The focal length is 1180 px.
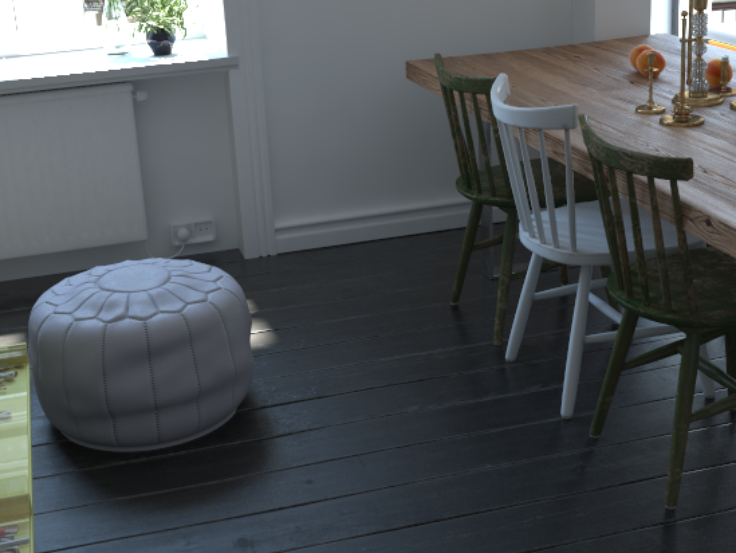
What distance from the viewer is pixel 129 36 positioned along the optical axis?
13.9 ft

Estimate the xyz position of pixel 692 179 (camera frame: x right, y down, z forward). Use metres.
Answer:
(0.71, -0.22, 2.63)

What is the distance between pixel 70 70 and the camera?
408 centimetres

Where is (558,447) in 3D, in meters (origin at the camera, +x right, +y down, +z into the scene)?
(0.47, 0.42, 3.00)

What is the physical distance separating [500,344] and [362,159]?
45.6 inches

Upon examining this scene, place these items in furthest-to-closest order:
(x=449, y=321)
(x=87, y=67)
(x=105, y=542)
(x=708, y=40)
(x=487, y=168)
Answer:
1. (x=708, y=40)
2. (x=87, y=67)
3. (x=449, y=321)
4. (x=487, y=168)
5. (x=105, y=542)

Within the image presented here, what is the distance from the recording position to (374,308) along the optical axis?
12.8 ft

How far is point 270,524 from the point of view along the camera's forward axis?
2.73m

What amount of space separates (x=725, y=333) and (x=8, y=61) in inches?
110

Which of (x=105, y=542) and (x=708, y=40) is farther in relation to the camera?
(x=708, y=40)

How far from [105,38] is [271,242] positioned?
3.22ft

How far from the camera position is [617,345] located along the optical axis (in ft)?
9.60

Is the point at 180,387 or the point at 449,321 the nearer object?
the point at 180,387

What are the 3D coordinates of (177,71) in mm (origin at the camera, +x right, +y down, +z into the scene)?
(-676, -726, 4129)

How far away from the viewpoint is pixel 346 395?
3327 mm

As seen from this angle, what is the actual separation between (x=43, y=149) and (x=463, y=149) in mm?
1556

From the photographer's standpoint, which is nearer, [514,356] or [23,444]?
[514,356]

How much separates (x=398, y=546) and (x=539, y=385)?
2.82 ft

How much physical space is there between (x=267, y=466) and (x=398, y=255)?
5.10 ft

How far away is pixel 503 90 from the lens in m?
3.19

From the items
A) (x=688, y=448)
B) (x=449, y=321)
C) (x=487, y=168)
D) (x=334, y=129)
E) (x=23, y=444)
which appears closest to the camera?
(x=688, y=448)

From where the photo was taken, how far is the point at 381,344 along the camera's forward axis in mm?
3640

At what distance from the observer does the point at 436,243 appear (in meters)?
4.49
